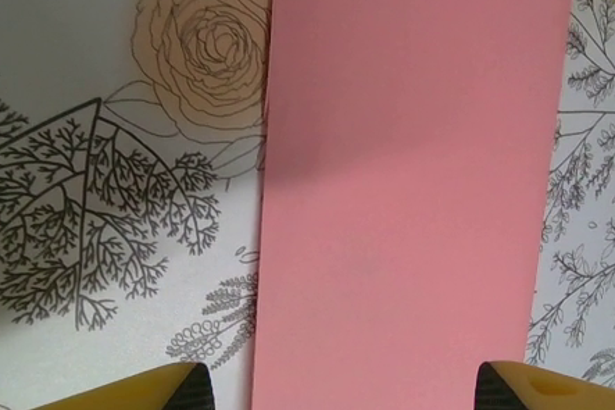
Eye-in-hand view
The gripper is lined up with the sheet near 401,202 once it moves 17 millimetres to the right and 2 millimetres up.
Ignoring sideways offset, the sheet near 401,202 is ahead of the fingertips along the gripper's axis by 66 millimetres.
